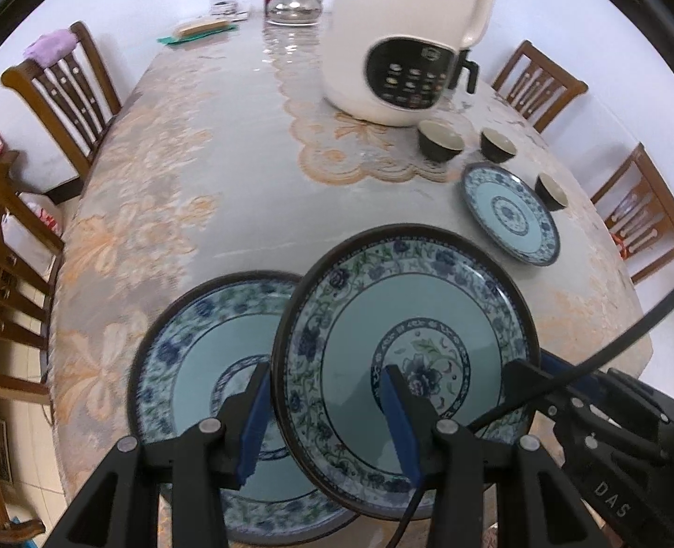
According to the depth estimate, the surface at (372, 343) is 131 mm from the camera.
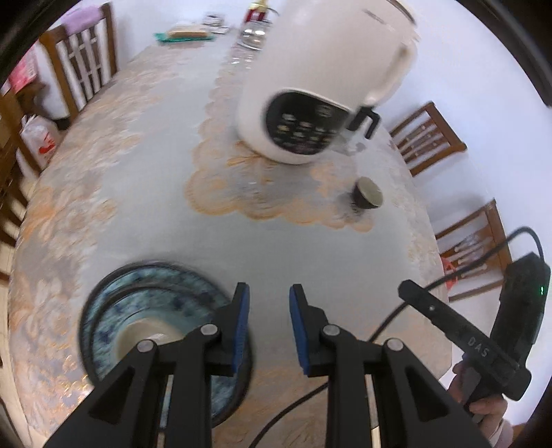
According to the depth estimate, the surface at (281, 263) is 245 mm from the camera.
